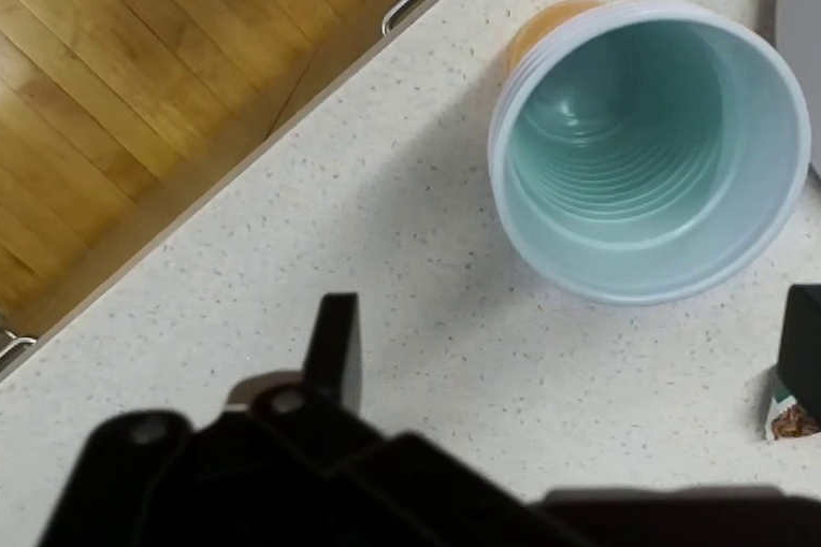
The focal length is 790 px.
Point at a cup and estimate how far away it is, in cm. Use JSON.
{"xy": [648, 131], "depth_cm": 32.4}
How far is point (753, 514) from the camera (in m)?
0.093
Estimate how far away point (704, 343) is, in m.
0.415
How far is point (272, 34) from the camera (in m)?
1.173
